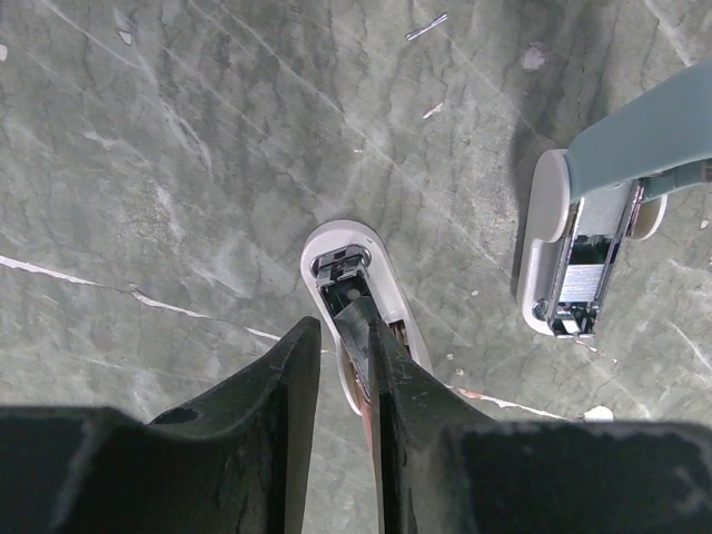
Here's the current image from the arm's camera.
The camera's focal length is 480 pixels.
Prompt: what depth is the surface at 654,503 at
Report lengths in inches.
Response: 1.2 inches

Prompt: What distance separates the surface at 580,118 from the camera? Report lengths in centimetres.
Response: 13.6 centimetres

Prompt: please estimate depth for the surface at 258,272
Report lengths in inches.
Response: 6.5 inches

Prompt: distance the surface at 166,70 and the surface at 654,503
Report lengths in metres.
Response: 0.144 metres

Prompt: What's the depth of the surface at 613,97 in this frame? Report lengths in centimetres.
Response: 13.4 centimetres

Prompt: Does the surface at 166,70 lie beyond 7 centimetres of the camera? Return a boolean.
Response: true

